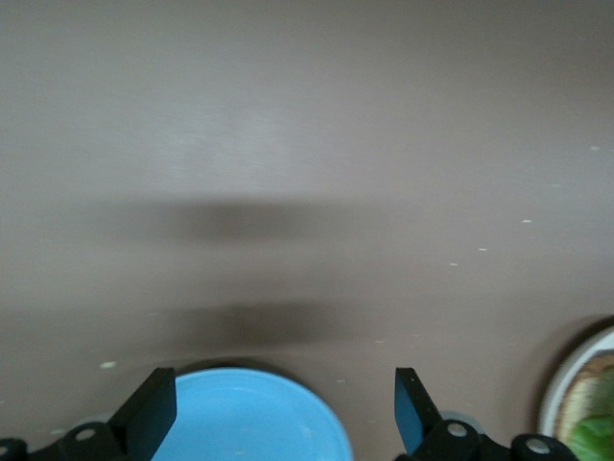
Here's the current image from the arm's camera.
How far forward, along the gripper's axis, is the blue plate at (249,427) from the tips of the jaws? If something is missing from the image, reply 'N/A'. -> ~121 millimeters.
